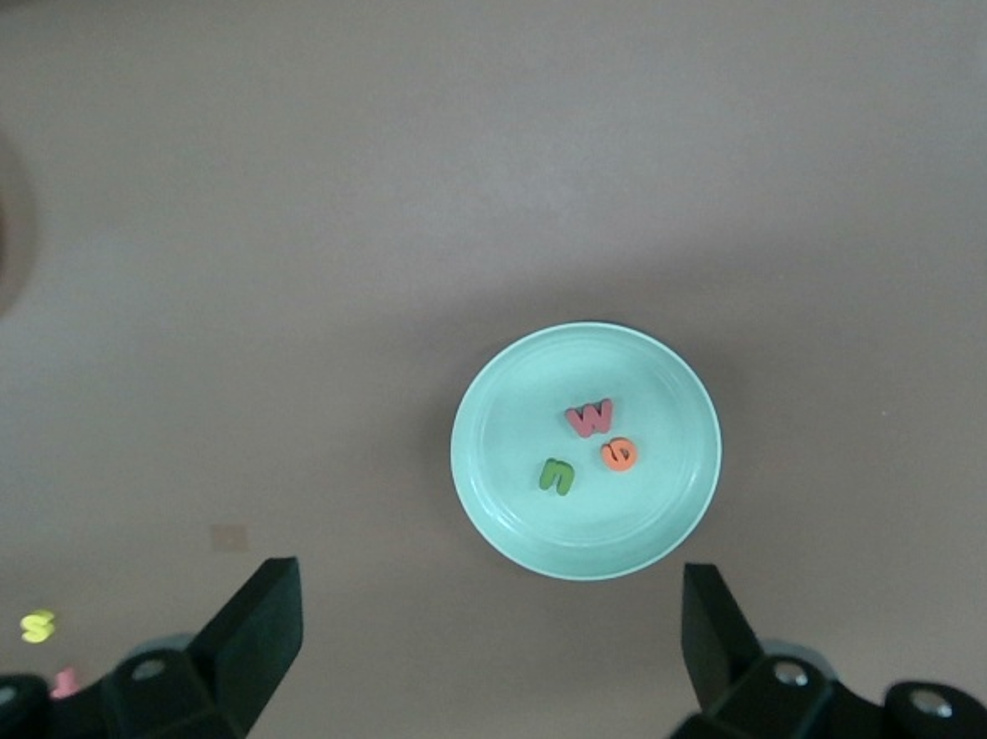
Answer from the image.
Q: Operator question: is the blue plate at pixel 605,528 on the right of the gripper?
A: yes
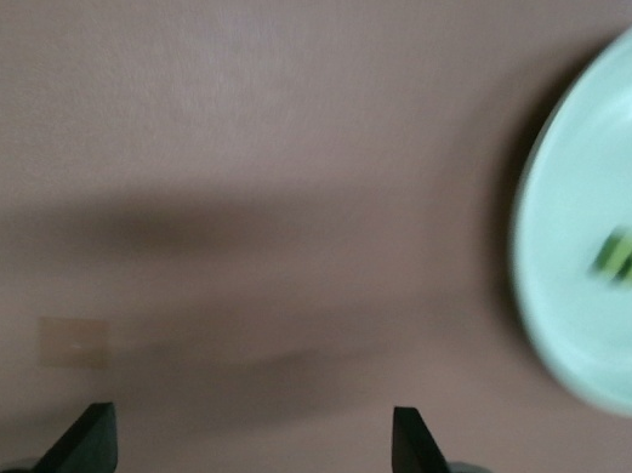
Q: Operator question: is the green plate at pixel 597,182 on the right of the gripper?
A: yes
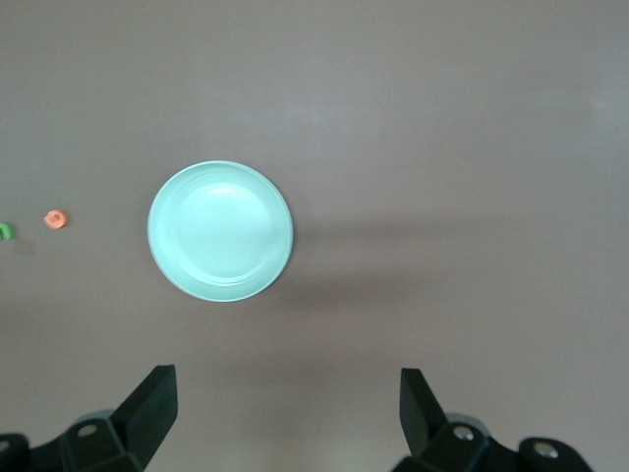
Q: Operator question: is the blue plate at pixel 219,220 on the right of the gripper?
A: no
